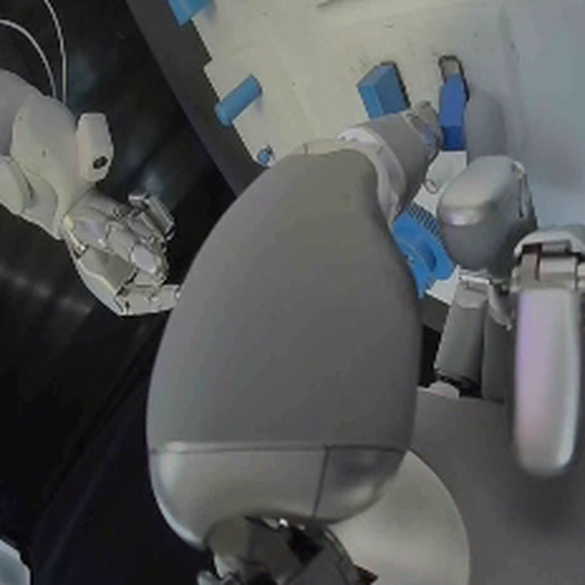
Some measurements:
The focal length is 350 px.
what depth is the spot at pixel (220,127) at 0.492 meters
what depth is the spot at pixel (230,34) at 0.268 meters
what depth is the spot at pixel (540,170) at 0.117 meters
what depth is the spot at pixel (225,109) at 0.254 meters
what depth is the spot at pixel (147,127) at 1.105 meters
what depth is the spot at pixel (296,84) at 0.235 meters
